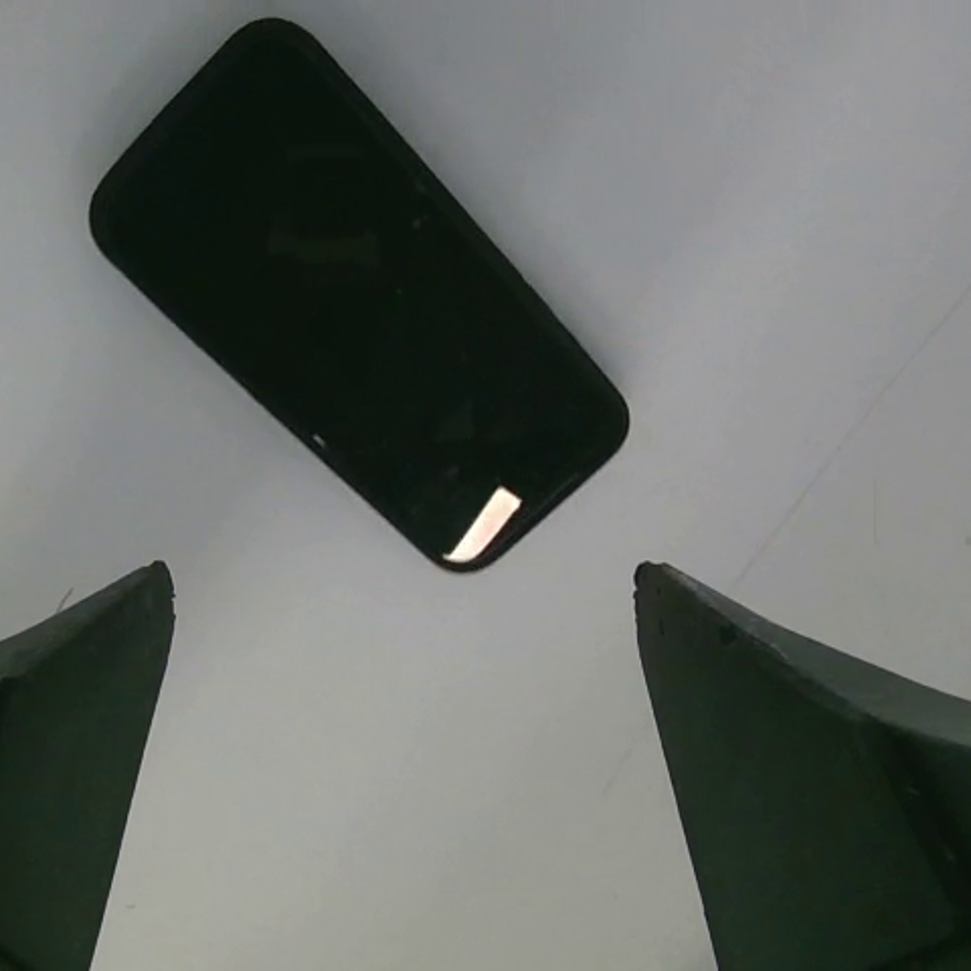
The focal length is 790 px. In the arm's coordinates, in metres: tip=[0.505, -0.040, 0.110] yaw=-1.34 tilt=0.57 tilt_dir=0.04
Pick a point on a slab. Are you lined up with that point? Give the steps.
Slab: pixel (350, 284)
Spot straight below the gripper: (368, 459)
Error right in the image ≈ -0.004 m
Error up in the image ≈ 0.050 m
Image right, in the arm's axes = (cos(yaw), sin(yaw)) = (cos(-1.34), sin(-1.34)) = (0.229, -0.973)
Image up, in the arm's axes = (-sin(yaw), cos(yaw)) = (0.973, 0.229)
Move = error right × image right + error up × image up = -0.004 × (0.229, -0.973) + 0.050 × (0.973, 0.229) = (0.048, 0.015) m
Target = tip + move = (0.505, -0.040) + (0.048, 0.015) = (0.553, -0.025) m
Length of the move = √(0.048² + 0.015²) = 0.050 m
Lined up (within 0.02 m)? 0.050 ≥ 0.02, so no
